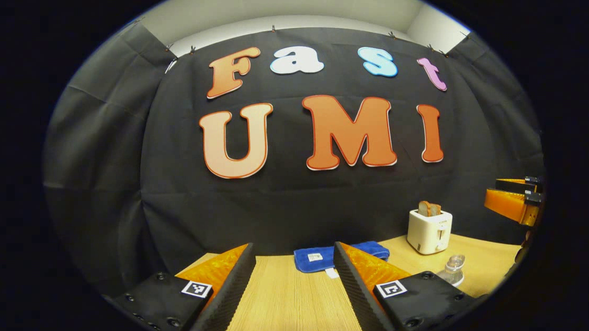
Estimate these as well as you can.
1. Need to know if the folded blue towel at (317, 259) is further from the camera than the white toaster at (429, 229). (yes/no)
yes
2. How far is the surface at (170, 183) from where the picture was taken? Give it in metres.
It's about 0.555 m away.
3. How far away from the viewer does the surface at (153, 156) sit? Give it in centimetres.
Around 54.1 cm.
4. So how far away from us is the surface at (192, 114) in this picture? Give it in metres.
Estimated at 0.582 m.
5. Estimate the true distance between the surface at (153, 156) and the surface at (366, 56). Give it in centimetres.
It comes to 109.6 cm.
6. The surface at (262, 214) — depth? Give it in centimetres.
58.6 cm, roughly.
